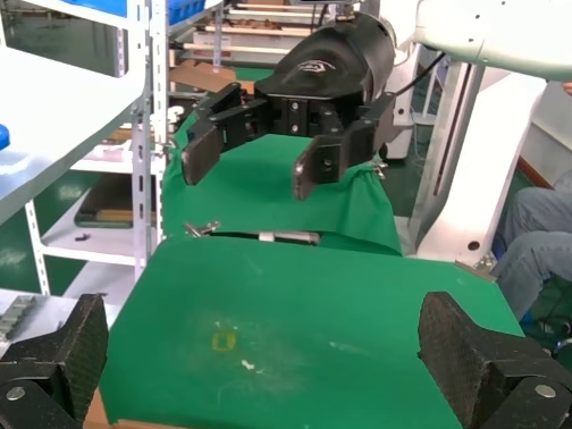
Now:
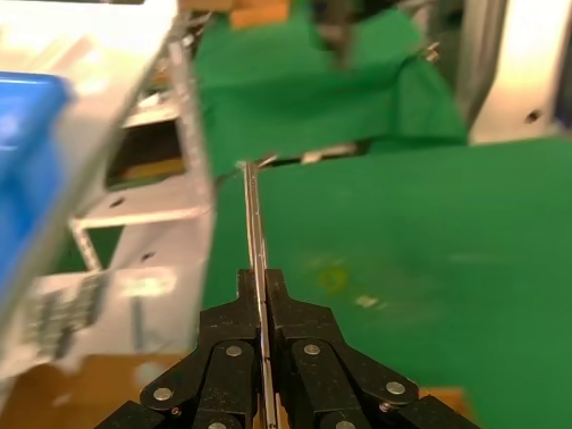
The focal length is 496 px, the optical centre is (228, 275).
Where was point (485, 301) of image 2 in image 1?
[344, 384]
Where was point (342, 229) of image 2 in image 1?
[249, 301]
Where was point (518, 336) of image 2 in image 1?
[360, 418]
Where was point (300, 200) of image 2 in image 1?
[224, 269]
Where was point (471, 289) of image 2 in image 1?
[337, 372]
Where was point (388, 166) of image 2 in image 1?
[308, 257]
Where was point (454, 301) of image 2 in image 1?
[319, 379]
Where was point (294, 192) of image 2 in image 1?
[221, 262]
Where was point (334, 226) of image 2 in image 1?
[244, 297]
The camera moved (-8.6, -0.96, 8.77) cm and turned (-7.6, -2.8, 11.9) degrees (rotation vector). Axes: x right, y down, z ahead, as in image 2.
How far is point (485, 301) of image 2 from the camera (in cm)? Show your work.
Same point in image 1: (344, 384)
Lens distortion: small
Without the rotation = (344, 384) rotated by (7.6, 2.8, -11.9) degrees = (381, 290)
Parallax in x = 381 - 485 = -104 px
Pixels from centre = 381 - 228 = 153 px
Depth = (focal length * move right - pixels from centre * move ahead) / parallax = (496 * (-8.6) - 153 * 8.77) / (-104) = (-4265.6 - 1341.81) / (-104) = -5607.41 / (-104) = 53.9 cm
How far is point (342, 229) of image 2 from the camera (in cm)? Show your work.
Same point in image 1: (249, 301)
Lens distortion: small
Without the rotation = (249, 301) rotated by (7.6, 2.8, -11.9) degrees = (271, 228)
Parallax in x = 271 - 342 = -71 px
Pixels from centre = 271 - 228 = 43 px
Depth = (focal length * move right - pixels from centre * move ahead) / parallax = (496 * (-8.6) - 43 * 8.77) / (-71) = (-4265.6 - 377.11) / (-71) = -4642.71 / (-71) = 65.4 cm
